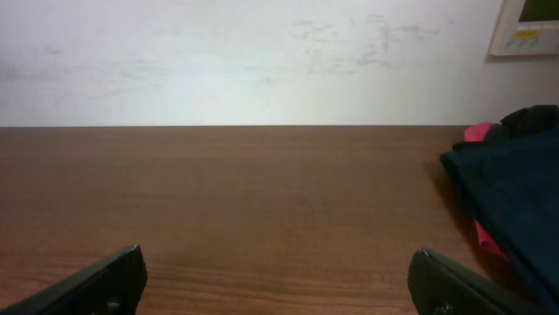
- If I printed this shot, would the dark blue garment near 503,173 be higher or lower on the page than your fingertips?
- The dark blue garment near 503,173 is higher in the shot.
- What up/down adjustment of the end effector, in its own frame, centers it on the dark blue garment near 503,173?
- Shift 10.3 centimeters down.
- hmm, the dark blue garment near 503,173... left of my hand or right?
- Right, that's it.
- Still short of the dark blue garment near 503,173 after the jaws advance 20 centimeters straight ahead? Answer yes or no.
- yes
